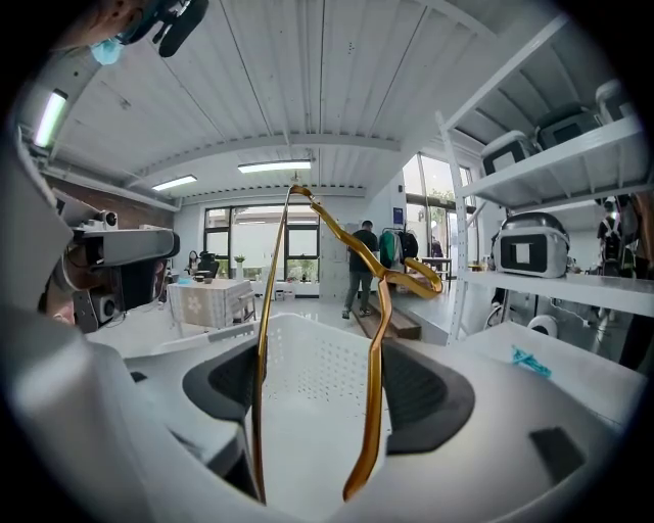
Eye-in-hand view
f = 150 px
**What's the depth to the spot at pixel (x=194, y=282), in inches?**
57.9 in.

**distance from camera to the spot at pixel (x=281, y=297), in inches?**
145.7 in.

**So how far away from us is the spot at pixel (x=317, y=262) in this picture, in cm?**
399.5 cm.

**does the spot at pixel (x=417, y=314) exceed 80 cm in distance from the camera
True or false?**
True.

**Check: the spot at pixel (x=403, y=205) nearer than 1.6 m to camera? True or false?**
False.

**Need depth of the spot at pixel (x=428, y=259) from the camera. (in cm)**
304.8 cm.

